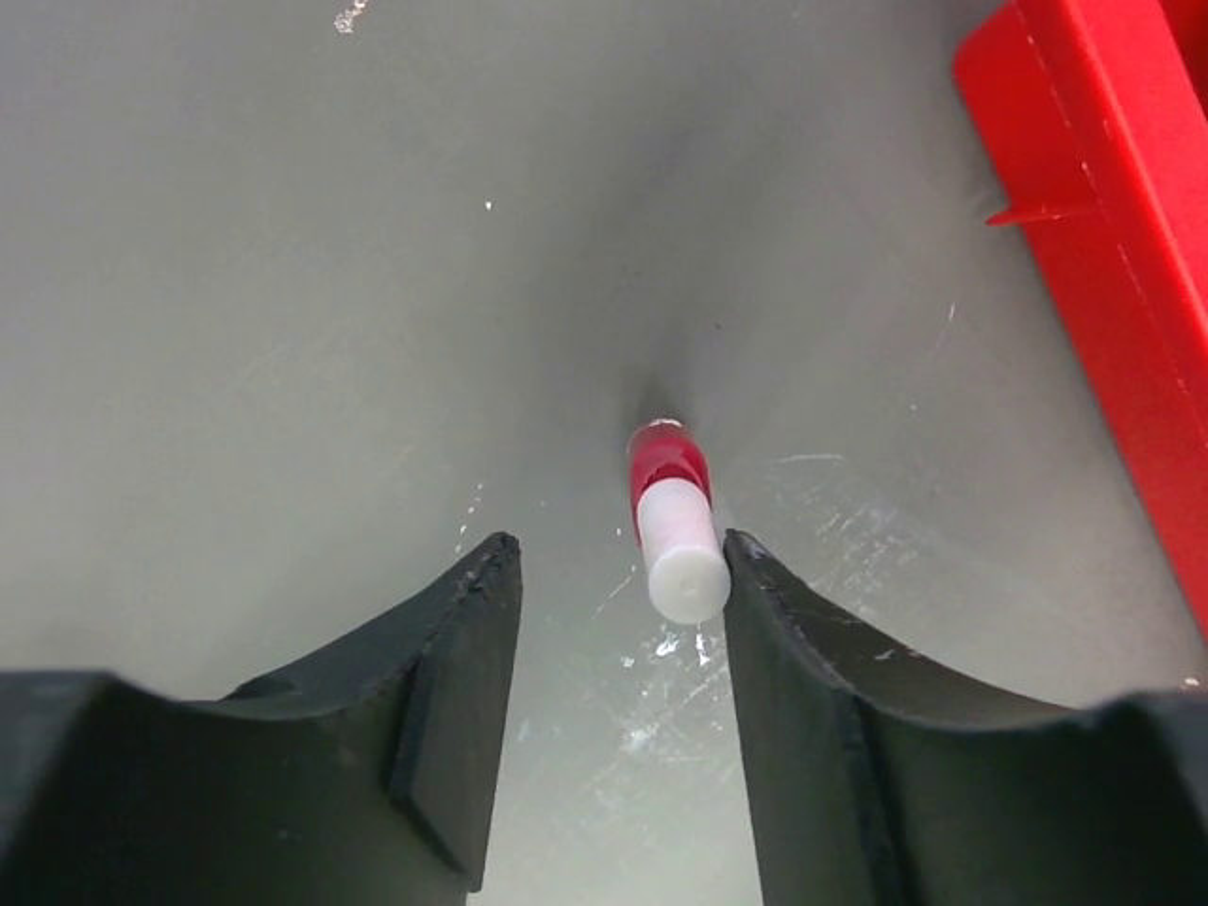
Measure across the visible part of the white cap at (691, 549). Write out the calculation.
True size ≈ 1.4 cm
Opposite edges: (644, 557), (717, 545)
Size in the image = sqrt((717 - 644)^2 + (557 - 545)^2) = 74 px
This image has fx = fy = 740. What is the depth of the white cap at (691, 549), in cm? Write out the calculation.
Depth = focal length * true size / size in the image = 740 * 1.4 / 74 = 14.0 cm
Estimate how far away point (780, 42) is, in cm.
18.8
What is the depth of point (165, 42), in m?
0.188
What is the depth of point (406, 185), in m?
0.196
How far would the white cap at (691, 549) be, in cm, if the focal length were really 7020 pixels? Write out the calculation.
Depth = focal length * true size / size in the image = 7020 * 1.4 / 74 = 132.8 cm
